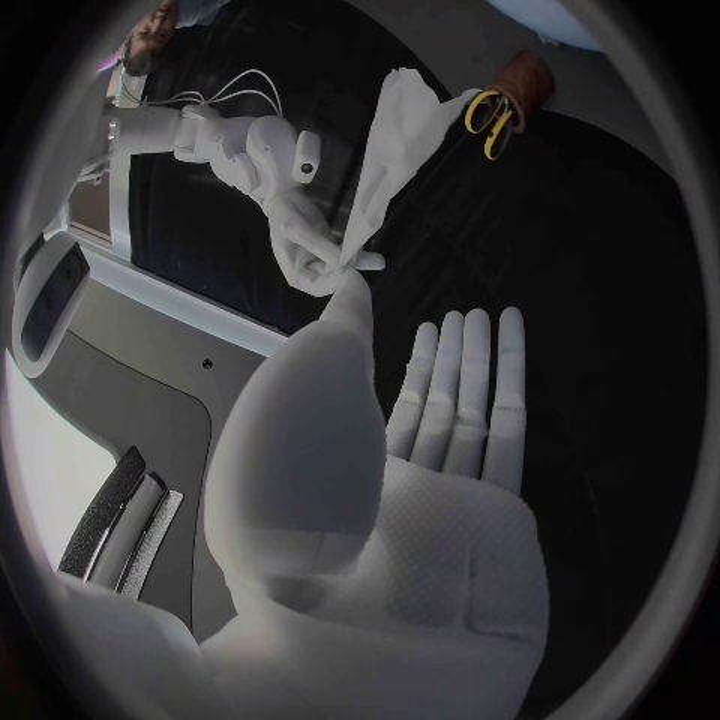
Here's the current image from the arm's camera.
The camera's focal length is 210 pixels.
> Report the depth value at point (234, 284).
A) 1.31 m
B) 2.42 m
A) 1.31 m
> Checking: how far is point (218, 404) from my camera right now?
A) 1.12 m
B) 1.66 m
A) 1.12 m
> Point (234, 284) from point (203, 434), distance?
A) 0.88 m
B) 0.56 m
A) 0.88 m
